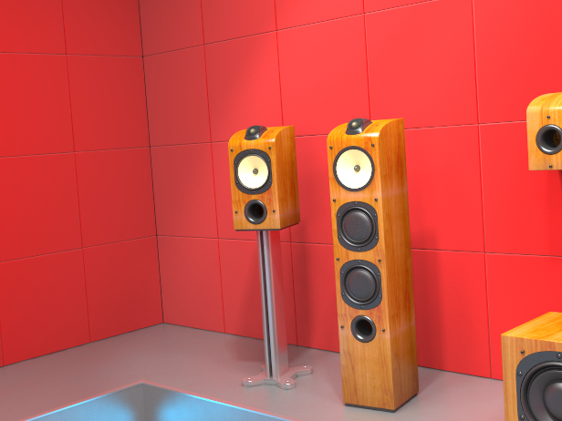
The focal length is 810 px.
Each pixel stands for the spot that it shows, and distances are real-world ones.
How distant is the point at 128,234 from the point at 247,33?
4.24 ft

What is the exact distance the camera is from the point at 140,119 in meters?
4.43

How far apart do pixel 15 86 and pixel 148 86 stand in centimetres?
80

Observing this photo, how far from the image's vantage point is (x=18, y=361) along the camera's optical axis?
12.8ft

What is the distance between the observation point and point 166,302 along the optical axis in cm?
453

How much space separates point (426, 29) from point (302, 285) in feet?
4.33

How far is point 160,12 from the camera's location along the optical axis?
4.30m

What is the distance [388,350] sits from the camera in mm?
2889

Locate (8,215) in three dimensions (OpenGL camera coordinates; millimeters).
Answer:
(-1311, -24, -3837)

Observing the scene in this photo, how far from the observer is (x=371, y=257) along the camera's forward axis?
9.45ft

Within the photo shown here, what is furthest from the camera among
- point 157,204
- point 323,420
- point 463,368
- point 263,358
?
point 157,204

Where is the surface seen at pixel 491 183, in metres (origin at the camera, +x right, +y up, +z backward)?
(0.80, 0.10, -3.14)

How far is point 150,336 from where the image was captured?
4.26m

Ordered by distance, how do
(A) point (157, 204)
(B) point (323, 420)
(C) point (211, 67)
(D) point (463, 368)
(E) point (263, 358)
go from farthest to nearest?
(A) point (157, 204) > (C) point (211, 67) > (E) point (263, 358) > (D) point (463, 368) > (B) point (323, 420)

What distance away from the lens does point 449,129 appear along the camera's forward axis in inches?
127

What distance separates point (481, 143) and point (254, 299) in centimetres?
146

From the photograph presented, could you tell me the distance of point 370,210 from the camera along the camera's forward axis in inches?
113

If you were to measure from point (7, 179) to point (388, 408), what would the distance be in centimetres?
211

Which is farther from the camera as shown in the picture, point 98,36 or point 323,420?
point 98,36

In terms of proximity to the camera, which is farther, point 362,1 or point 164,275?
point 164,275

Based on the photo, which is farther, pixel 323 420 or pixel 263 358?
pixel 263 358

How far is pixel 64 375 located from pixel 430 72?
207cm

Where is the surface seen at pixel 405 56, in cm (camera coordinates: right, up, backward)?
(51, 63, -332)
